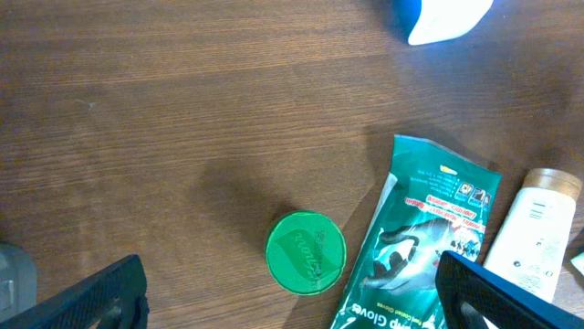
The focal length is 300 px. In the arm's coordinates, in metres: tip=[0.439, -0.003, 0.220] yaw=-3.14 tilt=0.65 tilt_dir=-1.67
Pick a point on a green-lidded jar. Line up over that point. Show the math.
Green-lidded jar: pixel (305, 243)
Where the gripper would land: (275, 241)
Gap right in the picture ≈ 0.024 m
Gap up in the picture ≈ -0.002 m
Picture right, in the arm's axes = (cos(yaw), sin(yaw)) = (cos(-3.14), sin(-3.14)) = (-1.000, -0.002)
Picture up, in the arm's axes = (-sin(yaw), cos(yaw)) = (0.002, -1.000)
Move = gap right · picture right + gap up · picture up = 0.024 · (-1.000, -0.002) + (-0.002) · (0.002, -1.000) = (-0.024, 0.002) m
Goal = tip + move = (0.439, -0.003) + (-0.024, 0.002) = (0.415, -0.001) m
Length of the move = √((-0.024)² + 0.002²) = 0.024 m
Lined up before moving (within 0.02 m)? 0.024 ≥ 0.02, so no
